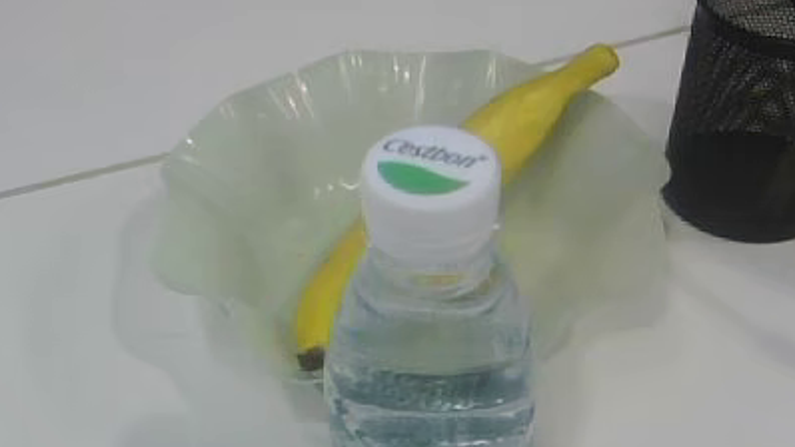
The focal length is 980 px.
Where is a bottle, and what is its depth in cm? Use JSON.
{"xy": [430, 406], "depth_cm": 25.0}
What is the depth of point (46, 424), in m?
0.400
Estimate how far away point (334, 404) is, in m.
0.265
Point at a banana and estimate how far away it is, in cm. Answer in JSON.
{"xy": [514, 122], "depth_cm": 44.0}
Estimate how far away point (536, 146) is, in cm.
44.8
